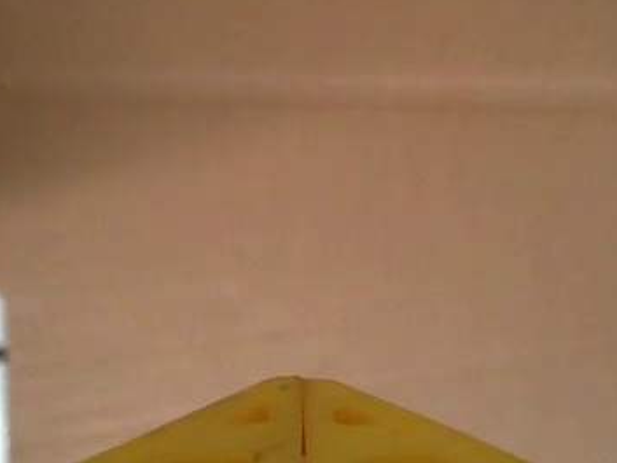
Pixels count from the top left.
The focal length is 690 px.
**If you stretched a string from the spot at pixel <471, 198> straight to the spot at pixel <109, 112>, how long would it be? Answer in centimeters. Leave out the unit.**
12.2

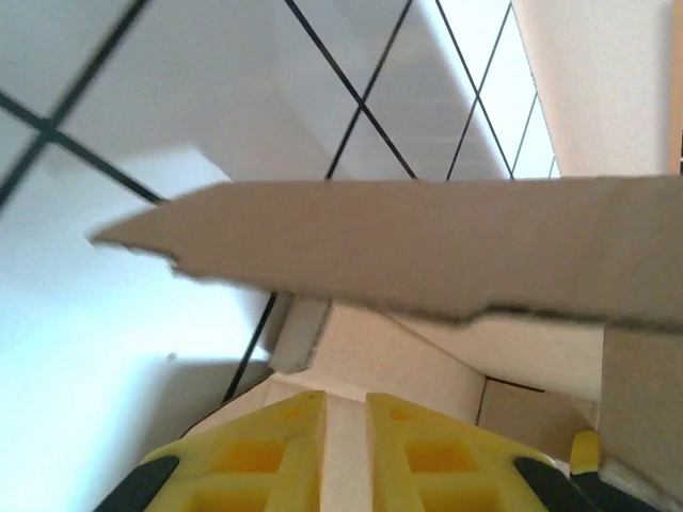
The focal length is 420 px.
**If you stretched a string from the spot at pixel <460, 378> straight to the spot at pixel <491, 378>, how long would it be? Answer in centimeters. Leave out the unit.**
5.7

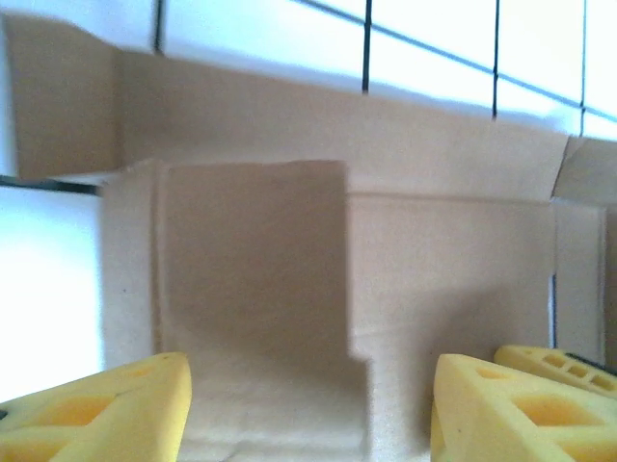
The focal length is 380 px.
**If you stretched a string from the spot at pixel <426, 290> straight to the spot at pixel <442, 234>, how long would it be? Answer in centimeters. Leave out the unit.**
3.4

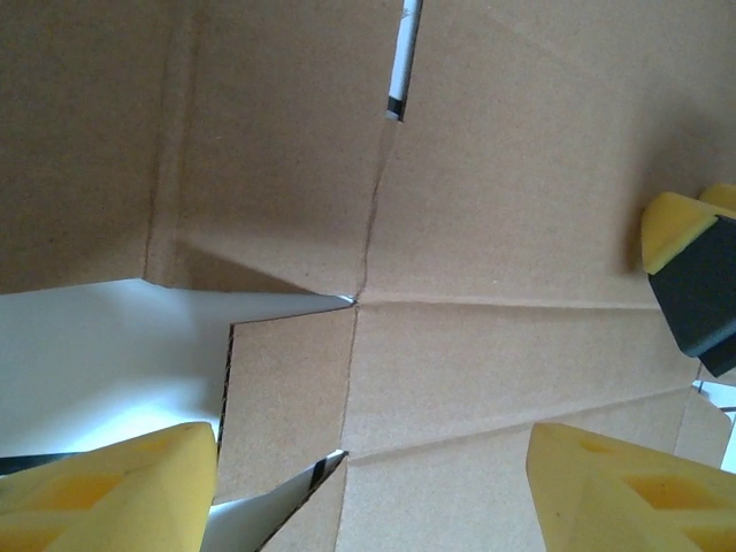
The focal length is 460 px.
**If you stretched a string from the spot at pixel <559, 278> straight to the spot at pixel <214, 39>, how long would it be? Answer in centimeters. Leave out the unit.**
15.3

